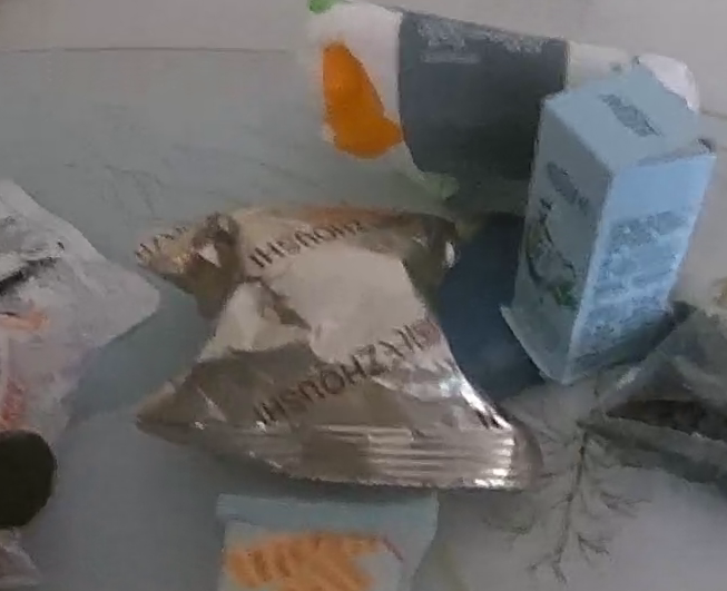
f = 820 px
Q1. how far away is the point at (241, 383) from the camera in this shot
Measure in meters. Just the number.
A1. 0.180

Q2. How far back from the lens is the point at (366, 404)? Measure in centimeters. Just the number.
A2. 18.0

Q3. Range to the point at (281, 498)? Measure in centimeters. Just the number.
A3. 18.7

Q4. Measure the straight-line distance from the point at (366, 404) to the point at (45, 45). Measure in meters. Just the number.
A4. 0.297

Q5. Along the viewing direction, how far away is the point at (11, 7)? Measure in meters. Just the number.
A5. 0.423

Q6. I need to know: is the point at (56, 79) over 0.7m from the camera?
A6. No

